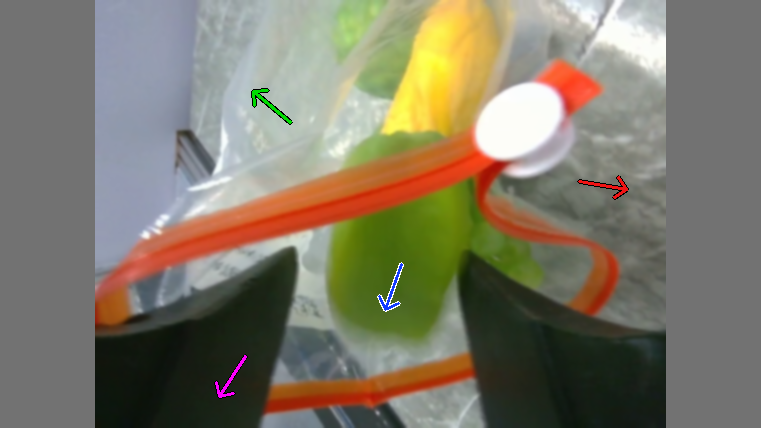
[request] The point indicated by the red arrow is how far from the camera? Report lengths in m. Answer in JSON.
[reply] {"value_m": 0.179}
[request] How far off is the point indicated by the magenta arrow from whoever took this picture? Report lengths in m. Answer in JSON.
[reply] {"value_m": 0.084}
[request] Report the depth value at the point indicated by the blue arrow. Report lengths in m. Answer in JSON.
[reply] {"value_m": 0.136}
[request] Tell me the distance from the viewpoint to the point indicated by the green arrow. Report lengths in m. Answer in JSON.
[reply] {"value_m": 0.418}
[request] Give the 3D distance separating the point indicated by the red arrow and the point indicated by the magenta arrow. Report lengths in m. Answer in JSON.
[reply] {"value_m": 0.197}
